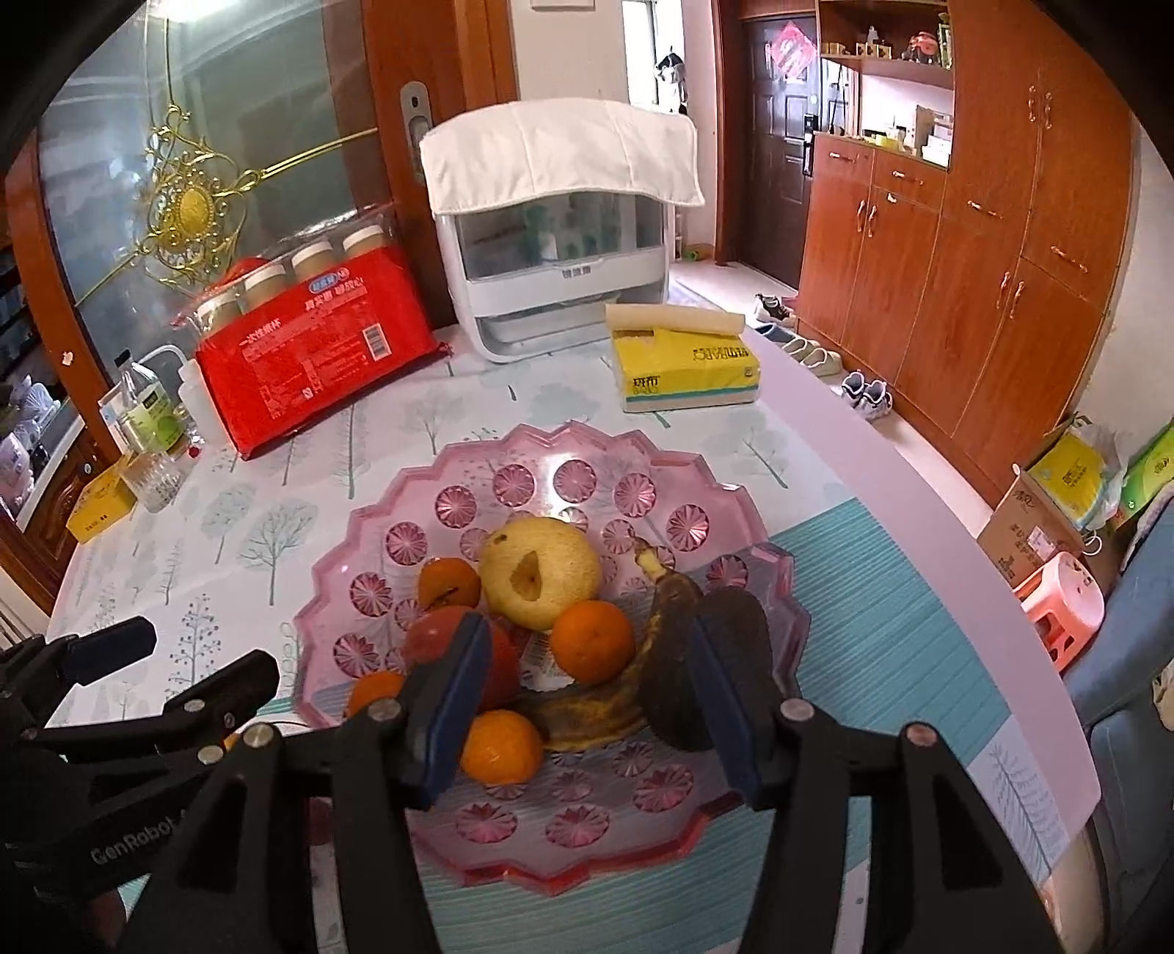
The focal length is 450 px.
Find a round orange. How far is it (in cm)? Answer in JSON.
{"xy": [593, 643], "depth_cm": 22.0}
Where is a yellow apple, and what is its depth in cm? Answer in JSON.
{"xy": [540, 564], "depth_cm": 24.6}
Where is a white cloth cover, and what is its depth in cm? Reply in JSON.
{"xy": [495, 157], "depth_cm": 32.1}
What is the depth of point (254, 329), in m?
0.370
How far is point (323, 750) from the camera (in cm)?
6.8
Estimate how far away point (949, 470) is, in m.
1.306
